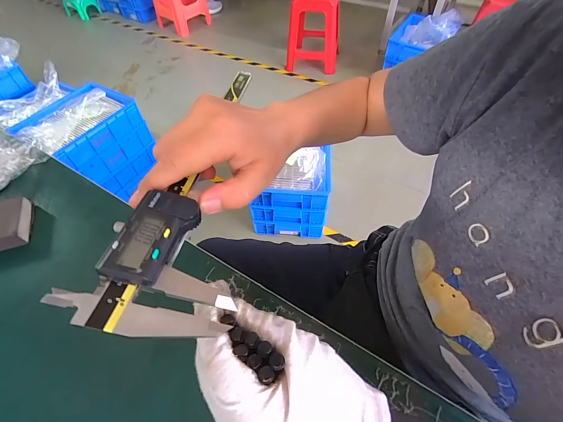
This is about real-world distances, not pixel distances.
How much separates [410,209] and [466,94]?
3.108 feet

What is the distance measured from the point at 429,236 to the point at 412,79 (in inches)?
5.84

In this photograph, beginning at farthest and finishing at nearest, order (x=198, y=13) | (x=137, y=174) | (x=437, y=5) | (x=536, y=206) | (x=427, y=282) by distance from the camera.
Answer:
(x=198, y=13)
(x=437, y=5)
(x=137, y=174)
(x=427, y=282)
(x=536, y=206)

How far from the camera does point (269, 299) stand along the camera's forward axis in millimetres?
339

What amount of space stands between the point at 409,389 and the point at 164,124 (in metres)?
1.895

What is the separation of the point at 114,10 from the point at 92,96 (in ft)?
5.324

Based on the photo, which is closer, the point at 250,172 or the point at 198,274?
the point at 250,172

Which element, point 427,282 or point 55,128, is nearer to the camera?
point 427,282

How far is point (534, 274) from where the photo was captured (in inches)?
7.52

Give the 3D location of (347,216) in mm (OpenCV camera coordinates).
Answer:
(259, 20, 1127)

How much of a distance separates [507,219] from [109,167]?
4.194 ft

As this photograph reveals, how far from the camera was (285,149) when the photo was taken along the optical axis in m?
0.233

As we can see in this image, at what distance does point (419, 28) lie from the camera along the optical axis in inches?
55.83

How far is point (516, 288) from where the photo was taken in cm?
19.8

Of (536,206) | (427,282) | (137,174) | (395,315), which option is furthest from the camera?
(137,174)

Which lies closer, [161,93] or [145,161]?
[145,161]

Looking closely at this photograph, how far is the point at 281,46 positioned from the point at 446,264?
233.4 cm

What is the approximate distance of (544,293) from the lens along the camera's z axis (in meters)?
0.184

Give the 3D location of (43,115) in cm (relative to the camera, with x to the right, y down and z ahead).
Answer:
(-88.0, -35.5, 106.4)

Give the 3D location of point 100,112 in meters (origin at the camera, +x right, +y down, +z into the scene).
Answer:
(-0.691, -0.375, 1.097)

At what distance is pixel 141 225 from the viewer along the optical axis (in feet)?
0.529

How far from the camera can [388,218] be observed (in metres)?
1.124

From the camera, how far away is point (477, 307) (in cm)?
22.0
